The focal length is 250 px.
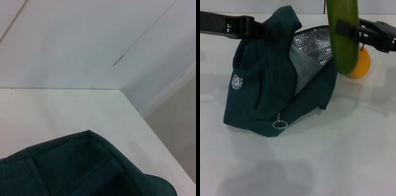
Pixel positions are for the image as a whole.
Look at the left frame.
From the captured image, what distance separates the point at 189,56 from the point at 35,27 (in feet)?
2.632

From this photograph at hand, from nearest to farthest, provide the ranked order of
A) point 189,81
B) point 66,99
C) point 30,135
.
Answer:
1. point 30,135
2. point 66,99
3. point 189,81

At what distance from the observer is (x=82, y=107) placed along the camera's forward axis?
64.9cm

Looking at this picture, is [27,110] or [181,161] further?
[181,161]

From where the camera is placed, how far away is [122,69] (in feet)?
2.502

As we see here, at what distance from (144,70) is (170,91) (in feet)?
1.885

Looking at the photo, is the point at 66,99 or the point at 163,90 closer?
the point at 66,99

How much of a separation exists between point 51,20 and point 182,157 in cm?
132.0

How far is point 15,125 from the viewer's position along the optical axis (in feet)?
1.468

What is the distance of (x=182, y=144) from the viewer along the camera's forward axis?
1.488 meters

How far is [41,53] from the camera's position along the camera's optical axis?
46.4cm

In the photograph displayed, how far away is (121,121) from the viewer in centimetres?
75.2

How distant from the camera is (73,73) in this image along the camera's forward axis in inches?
23.76

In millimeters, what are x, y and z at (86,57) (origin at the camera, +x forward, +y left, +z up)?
(572, 27, 94)

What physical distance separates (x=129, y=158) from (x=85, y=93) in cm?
21.8

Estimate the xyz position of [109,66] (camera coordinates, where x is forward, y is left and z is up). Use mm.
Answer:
(688, -32, 87)

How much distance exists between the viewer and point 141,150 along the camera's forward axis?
71.4 cm
